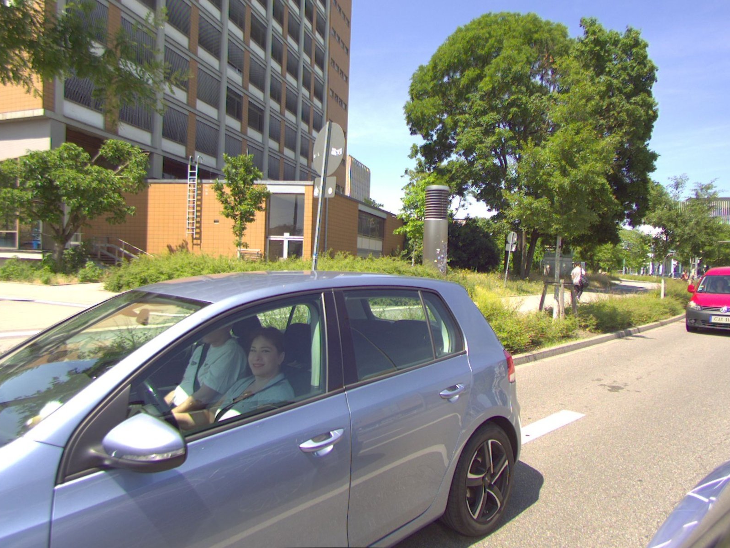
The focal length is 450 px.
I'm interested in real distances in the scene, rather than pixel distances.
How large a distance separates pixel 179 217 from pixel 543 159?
18956mm

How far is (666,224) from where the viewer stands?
18892 millimetres

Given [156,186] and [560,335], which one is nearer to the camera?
[560,335]

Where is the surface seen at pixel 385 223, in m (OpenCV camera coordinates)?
(1.46, -3.55, 33.57)

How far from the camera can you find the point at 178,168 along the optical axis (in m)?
31.0

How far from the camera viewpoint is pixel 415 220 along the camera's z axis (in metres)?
21.4

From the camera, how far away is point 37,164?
61.3 ft

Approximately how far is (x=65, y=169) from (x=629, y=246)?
214 ft

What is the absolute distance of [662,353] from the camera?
889cm

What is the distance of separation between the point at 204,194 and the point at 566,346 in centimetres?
1964

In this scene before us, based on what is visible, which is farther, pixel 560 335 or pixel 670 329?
pixel 670 329

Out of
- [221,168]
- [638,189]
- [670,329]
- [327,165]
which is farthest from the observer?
[638,189]

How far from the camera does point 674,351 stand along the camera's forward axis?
9.06m

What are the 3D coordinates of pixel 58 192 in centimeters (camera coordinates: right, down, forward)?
(-1291, -331, 1828)

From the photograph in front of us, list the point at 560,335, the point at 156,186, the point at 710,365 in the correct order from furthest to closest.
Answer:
the point at 156,186 > the point at 560,335 > the point at 710,365

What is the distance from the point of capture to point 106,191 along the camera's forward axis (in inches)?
748

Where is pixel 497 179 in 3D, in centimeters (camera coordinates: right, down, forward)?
(941, -644, 3275)

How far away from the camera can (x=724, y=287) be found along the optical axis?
13958 millimetres

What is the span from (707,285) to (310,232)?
1535 centimetres

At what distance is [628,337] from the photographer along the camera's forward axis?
10852 millimetres

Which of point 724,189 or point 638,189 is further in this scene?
point 638,189

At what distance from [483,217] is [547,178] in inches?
808

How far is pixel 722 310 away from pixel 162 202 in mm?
23490
